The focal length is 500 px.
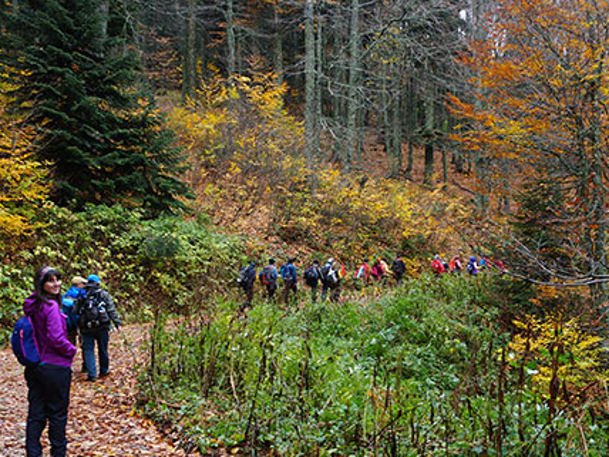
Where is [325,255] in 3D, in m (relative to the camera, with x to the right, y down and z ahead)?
(0.92, 1.14, 21.19)

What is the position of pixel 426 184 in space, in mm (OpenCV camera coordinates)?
(8149, -2937, 32854)

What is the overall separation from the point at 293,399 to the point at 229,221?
13.8 metres

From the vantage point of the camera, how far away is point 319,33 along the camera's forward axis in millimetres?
27179

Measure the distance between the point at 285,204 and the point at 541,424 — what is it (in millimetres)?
17050

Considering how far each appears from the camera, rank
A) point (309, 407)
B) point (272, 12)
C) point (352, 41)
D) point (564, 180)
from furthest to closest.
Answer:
point (272, 12) → point (352, 41) → point (564, 180) → point (309, 407)

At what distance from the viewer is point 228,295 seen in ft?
50.2

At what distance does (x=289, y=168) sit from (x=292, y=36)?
20.8 m

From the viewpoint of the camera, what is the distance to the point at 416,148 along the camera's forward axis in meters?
43.4

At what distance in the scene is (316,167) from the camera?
23237 mm

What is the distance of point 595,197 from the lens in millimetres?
10588

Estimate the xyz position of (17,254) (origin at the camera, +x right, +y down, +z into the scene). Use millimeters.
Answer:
(-7058, 636, 12961)

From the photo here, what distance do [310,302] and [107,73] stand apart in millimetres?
9032

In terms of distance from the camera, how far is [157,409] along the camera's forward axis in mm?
7014

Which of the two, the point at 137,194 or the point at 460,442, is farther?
the point at 137,194

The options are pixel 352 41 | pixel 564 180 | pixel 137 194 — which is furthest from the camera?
pixel 352 41

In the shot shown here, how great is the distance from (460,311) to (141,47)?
78.2ft

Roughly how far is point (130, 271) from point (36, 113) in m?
4.96

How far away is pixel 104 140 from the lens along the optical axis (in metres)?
15.6

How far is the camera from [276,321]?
10.6 meters

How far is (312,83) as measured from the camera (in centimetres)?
2208

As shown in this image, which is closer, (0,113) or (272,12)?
(0,113)

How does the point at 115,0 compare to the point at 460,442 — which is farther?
the point at 115,0
